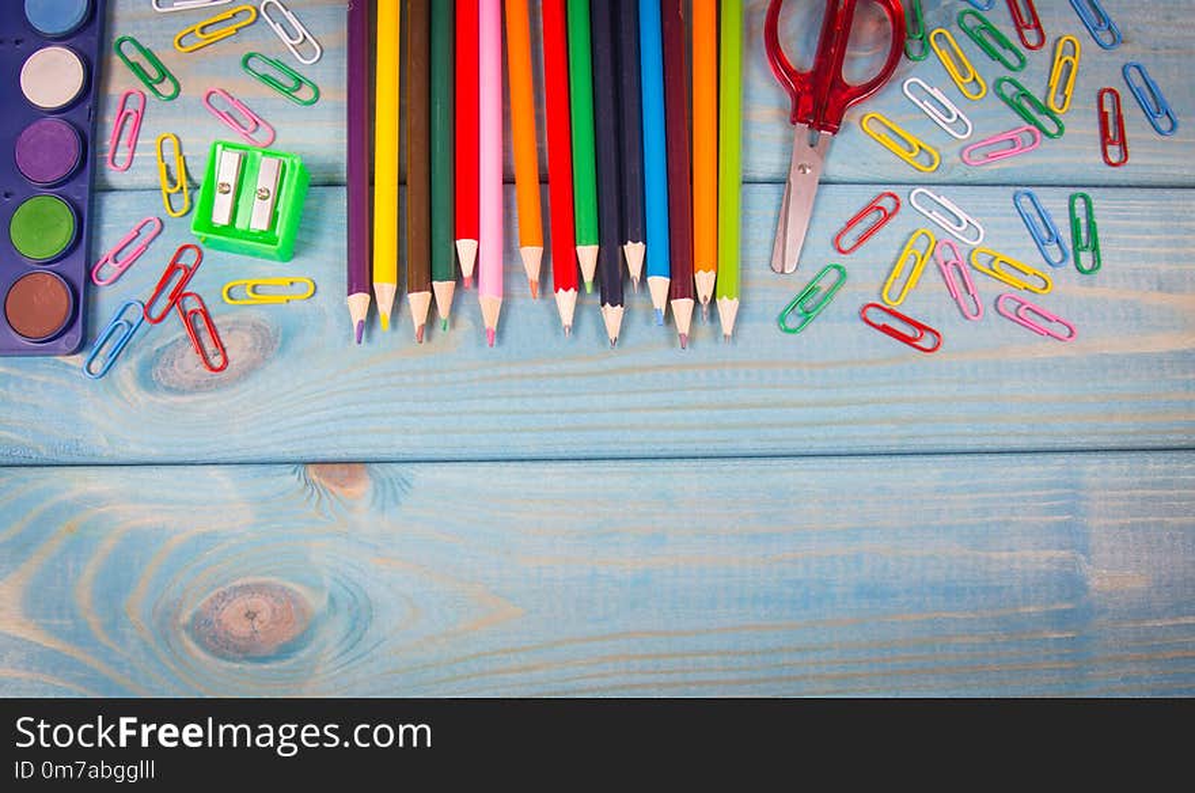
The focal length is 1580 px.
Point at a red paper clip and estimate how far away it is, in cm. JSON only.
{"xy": [901, 333], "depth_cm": 49.0}
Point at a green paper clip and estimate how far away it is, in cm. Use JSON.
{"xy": [1084, 238], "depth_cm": 49.9}
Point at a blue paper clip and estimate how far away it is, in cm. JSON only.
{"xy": [110, 336], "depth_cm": 49.0}
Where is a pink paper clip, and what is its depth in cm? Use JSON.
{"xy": [1034, 317], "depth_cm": 49.3}
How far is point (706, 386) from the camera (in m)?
0.486
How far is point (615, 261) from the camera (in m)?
0.481
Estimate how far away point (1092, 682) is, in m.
0.474
